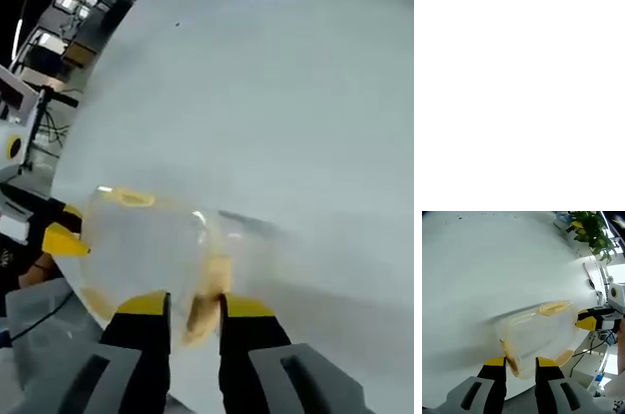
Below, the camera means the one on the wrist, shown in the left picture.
point (x=355, y=83)–the broad white tabletop at (x=348, y=134) distance: 5.5 cm
point (x=310, y=344)–point (x=316, y=360) distance: 11.0 cm
point (x=25, y=294)–point (x=318, y=45) distance: 68.2 cm
point (x=272, y=178)–point (x=224, y=54) distance: 18.6 cm
depth at the broad white tabletop at (x=348, y=134): 14.3 cm
point (x=224, y=54) z distance from camera: 23.6 cm
estimated depth of point (x=310, y=344): 13.3 cm
nearest to cam (point (x=318, y=45)|point (x=355, y=83)): Point (x=355, y=83)
